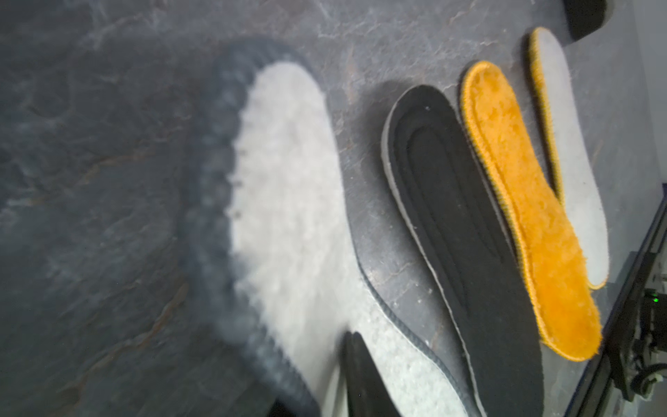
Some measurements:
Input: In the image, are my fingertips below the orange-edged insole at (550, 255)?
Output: yes
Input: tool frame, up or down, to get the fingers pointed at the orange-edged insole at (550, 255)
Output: down
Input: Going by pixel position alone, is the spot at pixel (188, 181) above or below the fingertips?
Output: above
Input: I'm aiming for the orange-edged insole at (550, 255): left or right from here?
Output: right
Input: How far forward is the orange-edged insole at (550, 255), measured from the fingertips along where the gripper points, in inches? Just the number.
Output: 3.3
